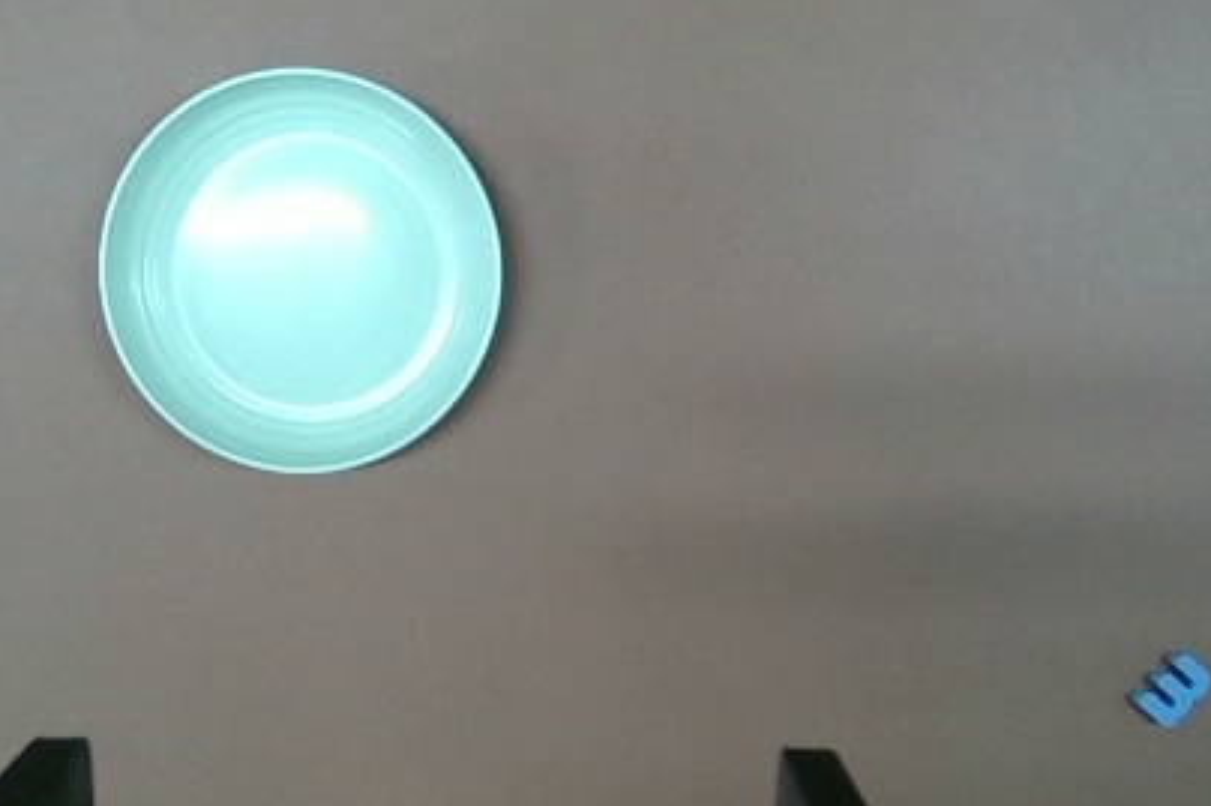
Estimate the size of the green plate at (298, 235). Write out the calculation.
True size ≈ 19.9 cm
Edges: (100, 271), (502, 271)
Size in pixels = 502 - 100 = 402 px
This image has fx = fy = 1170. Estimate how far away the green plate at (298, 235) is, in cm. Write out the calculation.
Distance from the camera = focal length * true size / size in pixels = 1170 * 19.9 / 402 = 57.9 cm
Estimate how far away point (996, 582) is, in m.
0.610
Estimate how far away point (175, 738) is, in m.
0.624
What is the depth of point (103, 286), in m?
0.572
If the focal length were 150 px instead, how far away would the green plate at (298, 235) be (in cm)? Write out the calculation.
Distance from the camera = focal length * true size / size in pixels = 150 * 19.9 / 402 = 7.4 cm
